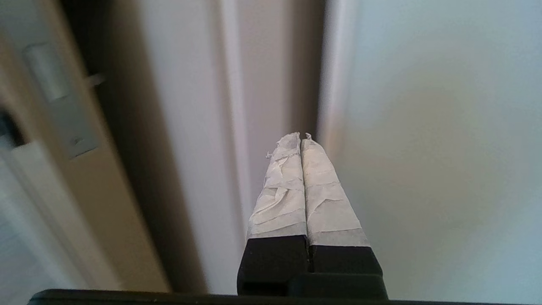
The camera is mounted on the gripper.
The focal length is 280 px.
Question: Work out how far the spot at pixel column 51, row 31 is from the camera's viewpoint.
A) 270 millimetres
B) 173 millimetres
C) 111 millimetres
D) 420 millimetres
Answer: B

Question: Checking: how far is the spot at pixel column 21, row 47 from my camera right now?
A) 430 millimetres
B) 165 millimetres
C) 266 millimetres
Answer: B

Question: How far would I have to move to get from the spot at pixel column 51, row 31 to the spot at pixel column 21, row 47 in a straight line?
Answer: 20 millimetres.

